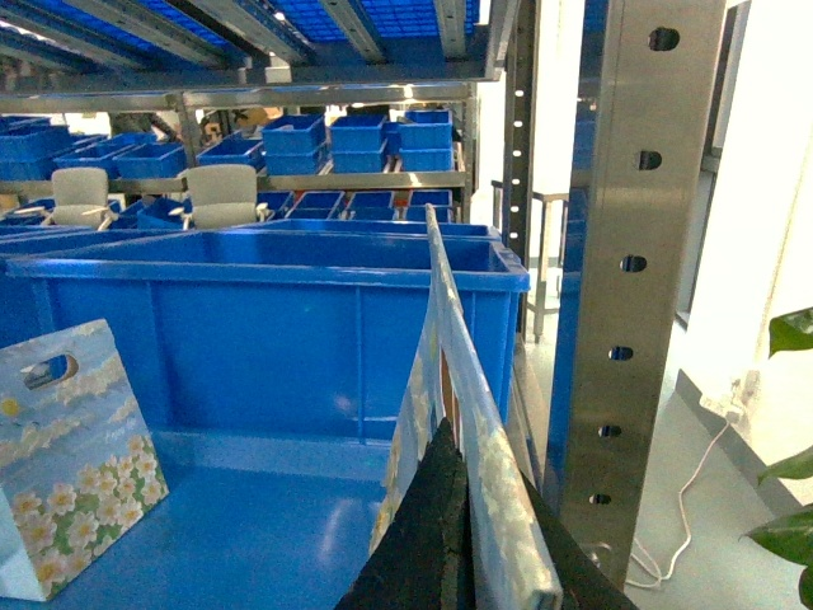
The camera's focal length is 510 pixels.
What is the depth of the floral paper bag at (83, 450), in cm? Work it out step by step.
Real size ≈ 16.8 cm
Edge pixels: (83, 324), (83, 568)
Size in the image = 568 - 324 = 244 px
Depth = focal length · real size / size in the image = 510 · 16.8 / 244 = 35.1 cm
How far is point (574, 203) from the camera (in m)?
0.262
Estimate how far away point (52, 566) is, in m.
0.322
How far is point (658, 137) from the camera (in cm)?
22.8
